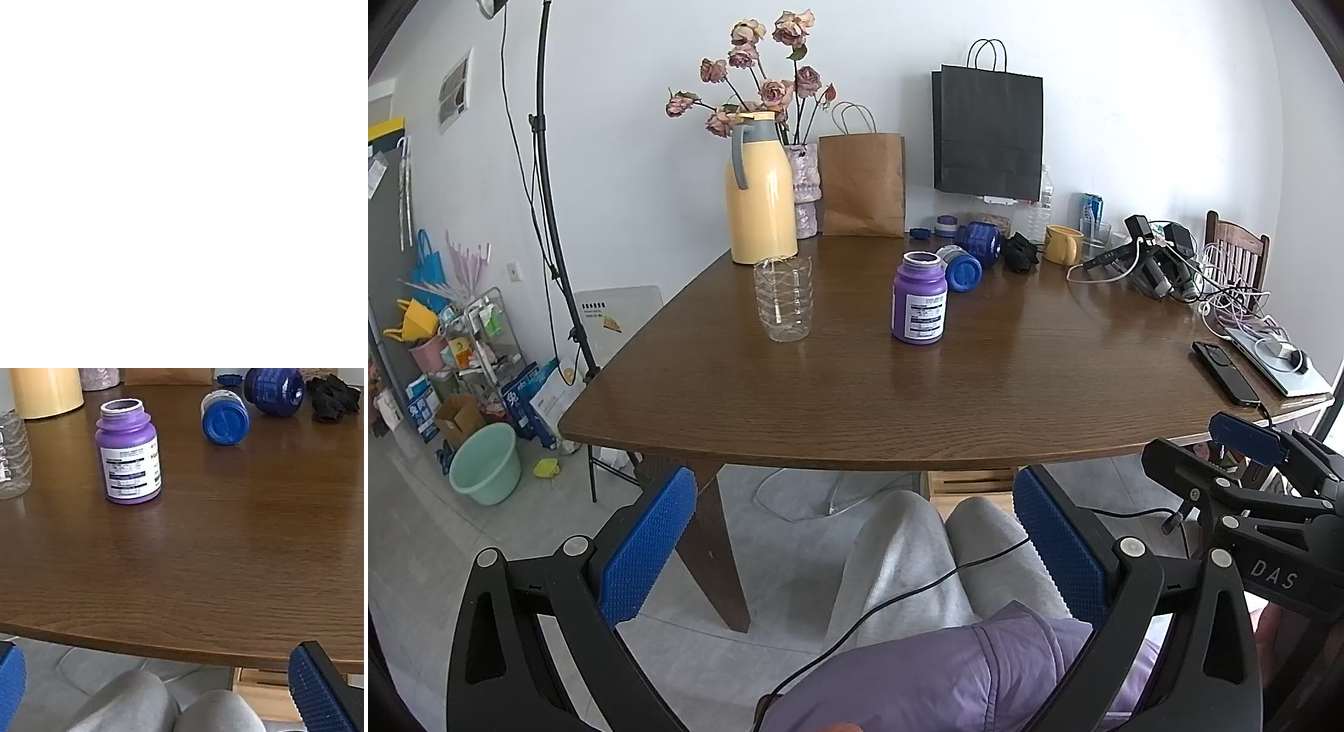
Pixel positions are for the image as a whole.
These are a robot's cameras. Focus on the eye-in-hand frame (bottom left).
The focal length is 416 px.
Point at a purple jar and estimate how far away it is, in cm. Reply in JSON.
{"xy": [128, 452], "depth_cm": 39.4}
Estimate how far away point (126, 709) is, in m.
0.437
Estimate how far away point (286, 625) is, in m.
0.268
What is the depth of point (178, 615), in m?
0.286
